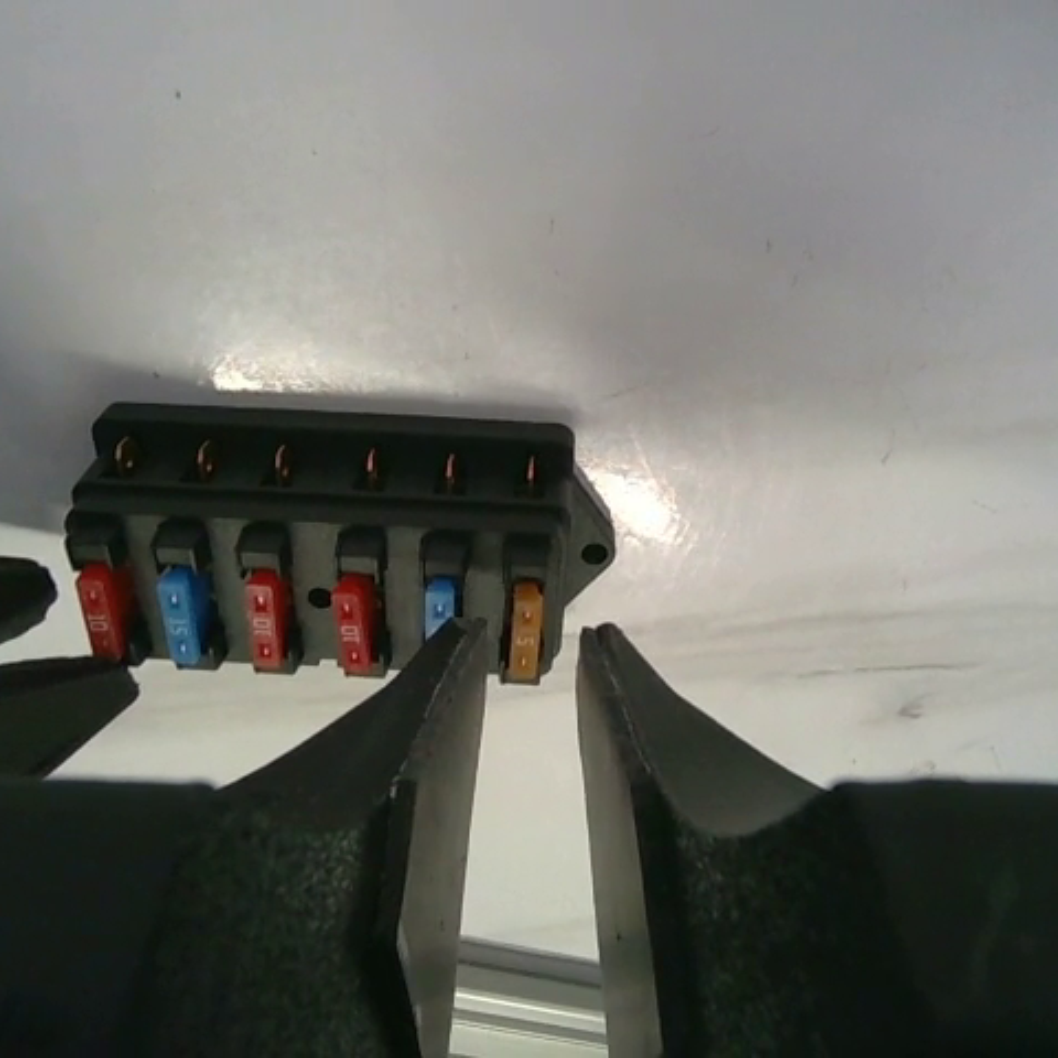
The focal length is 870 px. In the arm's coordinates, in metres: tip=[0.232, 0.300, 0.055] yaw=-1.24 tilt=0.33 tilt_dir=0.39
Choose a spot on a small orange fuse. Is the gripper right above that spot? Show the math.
Small orange fuse: pixel (527, 600)
Spot straight below the gripper: (515, 615)
Offset right in the picture ≈ 0.002 m
Offset up in the picture ≈ 0.003 m
Picture right, in the arm's axes = (cos(yaw), sin(yaw)) = (cos(-1.24), sin(-1.24)) = (0.325, -0.946)
Picture up, in the arm's axes = (-sin(yaw), cos(yaw)) = (0.946, 0.325)
Move = offset right × picture right + offset up × picture up = 0.002 × (0.325, -0.946) + 0.003 × (0.946, 0.325) = (0.003, -0.001) m
Goal = tip + move = (0.232, 0.300) + (0.003, -0.001) = (0.235, 0.299) m
Length of the move = √(0.003² + (-0.001)²) = 0.003 m
Lined up (within 0.02 m)? 0.003 < 0.02, so yes
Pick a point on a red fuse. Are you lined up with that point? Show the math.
Red fuse: pixel (267, 594)
Spot straight below the gripper: (515, 615)
Offset right in the picture ≈ -0.044 m
Offset up in the picture ≈ 0.005 m
Picture right, in the arm's axes = (cos(yaw), sin(yaw)) = (cos(-1.24), sin(-1.24)) = (0.325, -0.946)
Picture up, in the arm's axes = (-sin(yaw), cos(yaw)) = (0.946, 0.325)
Move = offset right × picture right + offset up × picture up = -0.044 × (0.325, -0.946) + 0.005 × (0.946, 0.325) = (-0.010, 0.043) m
Goal = tip + move = (0.232, 0.300) + (-0.010, 0.043) = (0.222, 0.343) m
Length of the move = √((-0.010)² + 0.043²) = 0.044 m
Lined up (within 0.02 m)? 0.044 ≥ 0.02, so no
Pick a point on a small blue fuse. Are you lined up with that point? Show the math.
Small blue fuse: pixel (184, 589)
Spot straight below the gripper: (515, 615)
Offset right in the picture ≈ -0.058 m
Offset up in the picture ≈ 0.006 m
Picture right, in the arm's axes = (cos(yaw), sin(yaw)) = (cos(-1.24), sin(-1.24)) = (0.325, -0.946)
Picture up, in the arm's axes = (-sin(yaw), cos(yaw)) = (0.946, 0.325)
Move = offset right × picture right + offset up × picture up = -0.058 × (0.325, -0.946) + 0.006 × (0.946, 0.325) = (-0.013, 0.057) m
Goal = tip + move = (0.232, 0.300) + (-0.013, 0.057) = (0.219, 0.357) m
Length of the move = √((-0.013)² + 0.057²) = 0.058 m
Lined up (within 0.02 m)? 0.058 ≥ 0.02, so no
